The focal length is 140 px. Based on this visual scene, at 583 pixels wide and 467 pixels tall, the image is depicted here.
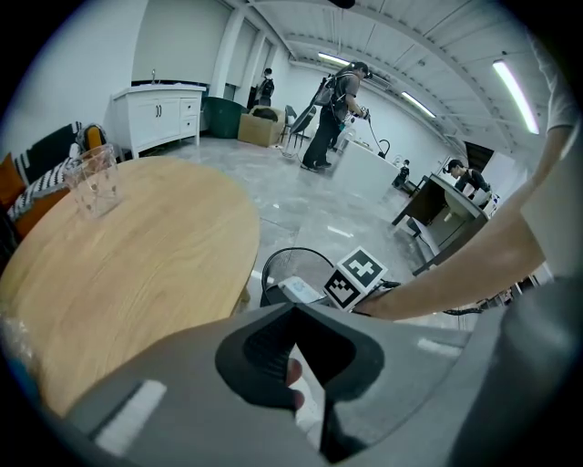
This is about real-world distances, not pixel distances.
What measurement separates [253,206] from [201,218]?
0.260ft

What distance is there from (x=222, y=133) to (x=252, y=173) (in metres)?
1.462

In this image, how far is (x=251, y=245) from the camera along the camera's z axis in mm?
161

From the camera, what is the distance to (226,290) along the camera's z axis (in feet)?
0.384

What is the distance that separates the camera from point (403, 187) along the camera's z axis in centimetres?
365.2

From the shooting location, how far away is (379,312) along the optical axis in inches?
7.30

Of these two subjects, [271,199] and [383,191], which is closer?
[271,199]

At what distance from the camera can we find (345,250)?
34.85 inches

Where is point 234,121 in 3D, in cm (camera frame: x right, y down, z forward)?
(-93.1, -181.8, 173.4)

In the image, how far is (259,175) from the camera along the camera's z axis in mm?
1256

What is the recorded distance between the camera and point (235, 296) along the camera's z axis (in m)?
0.116

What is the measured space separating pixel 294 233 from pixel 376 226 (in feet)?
3.050

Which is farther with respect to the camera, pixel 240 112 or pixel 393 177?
pixel 240 112

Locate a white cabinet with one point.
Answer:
[165,114]

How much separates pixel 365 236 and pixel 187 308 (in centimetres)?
120.7

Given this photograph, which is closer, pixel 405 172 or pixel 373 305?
pixel 373 305

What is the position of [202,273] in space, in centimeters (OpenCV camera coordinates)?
(-8.9, 3.7, 12.0)

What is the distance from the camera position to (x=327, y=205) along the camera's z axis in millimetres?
1221
